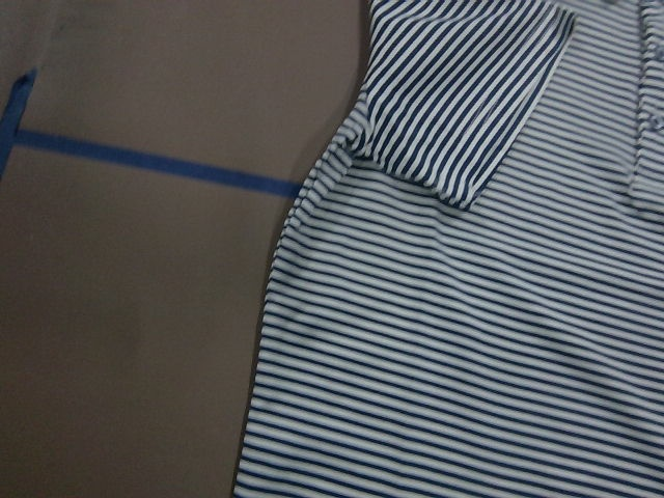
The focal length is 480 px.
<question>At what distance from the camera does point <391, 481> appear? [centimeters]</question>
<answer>25.0</answer>
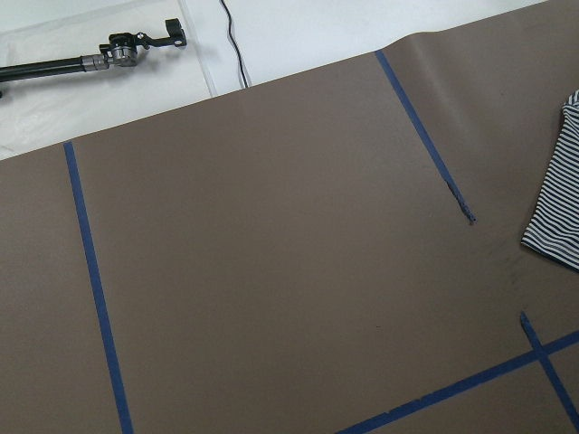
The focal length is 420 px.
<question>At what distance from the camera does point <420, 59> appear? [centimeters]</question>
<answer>54.4</answer>
